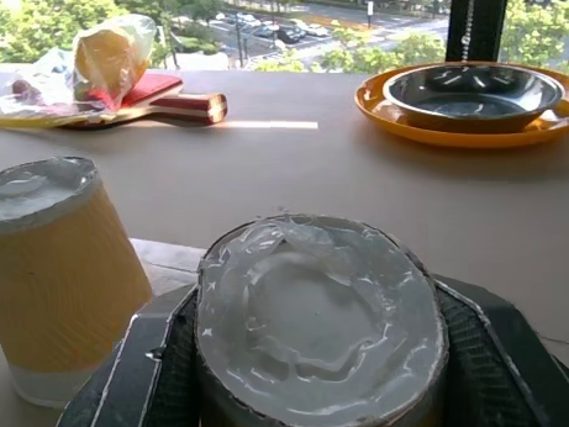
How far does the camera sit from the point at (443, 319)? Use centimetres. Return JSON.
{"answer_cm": 8.3}
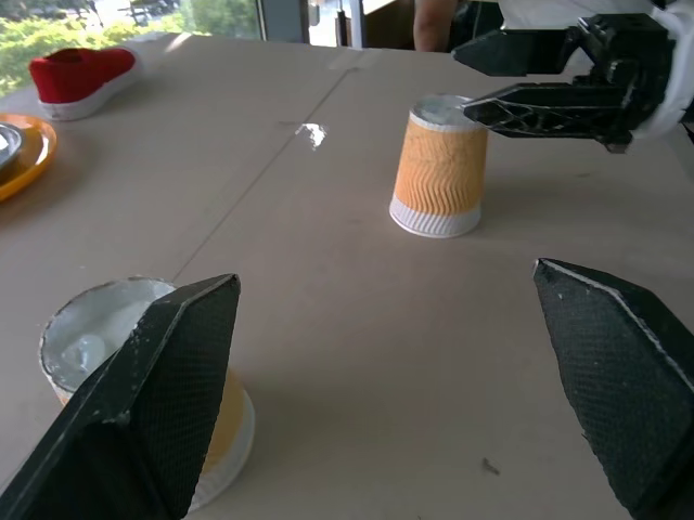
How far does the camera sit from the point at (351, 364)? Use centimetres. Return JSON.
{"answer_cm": 23.8}
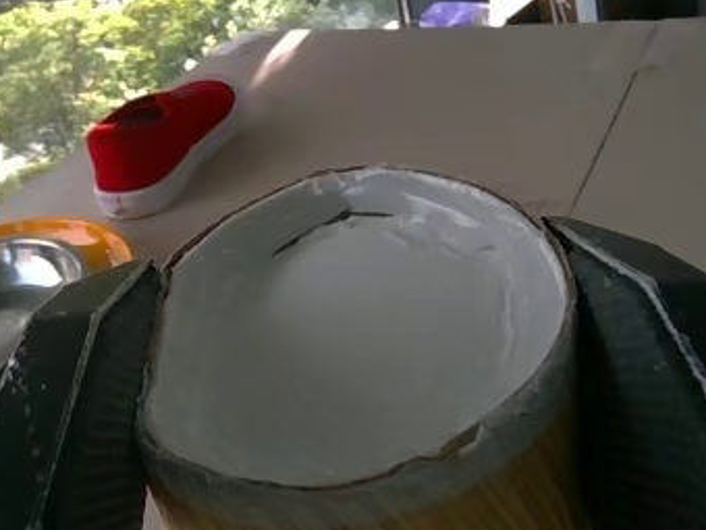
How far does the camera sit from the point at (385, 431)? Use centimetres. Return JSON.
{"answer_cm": 7.9}
